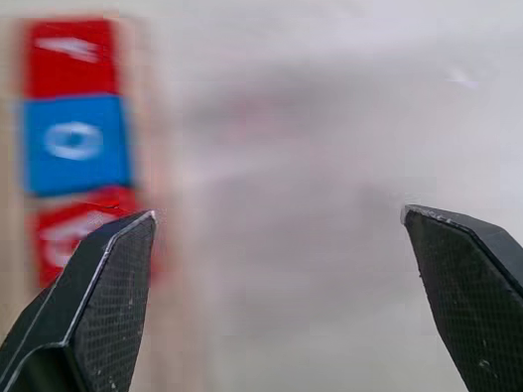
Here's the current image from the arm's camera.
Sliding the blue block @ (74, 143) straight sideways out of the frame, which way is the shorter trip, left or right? left
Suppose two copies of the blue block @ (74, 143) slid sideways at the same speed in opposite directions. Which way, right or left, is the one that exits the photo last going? right
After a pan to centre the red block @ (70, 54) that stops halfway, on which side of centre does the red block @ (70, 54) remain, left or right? left
